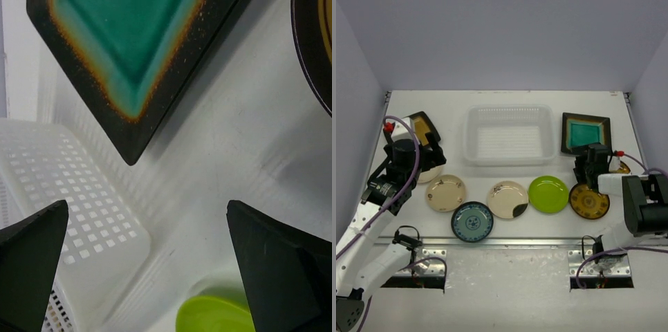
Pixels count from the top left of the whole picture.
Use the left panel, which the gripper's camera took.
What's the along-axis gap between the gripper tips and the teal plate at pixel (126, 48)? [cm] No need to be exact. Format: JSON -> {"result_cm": 13}
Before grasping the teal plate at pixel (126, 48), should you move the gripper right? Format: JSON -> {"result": false}
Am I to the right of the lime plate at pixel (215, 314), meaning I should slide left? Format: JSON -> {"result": false}
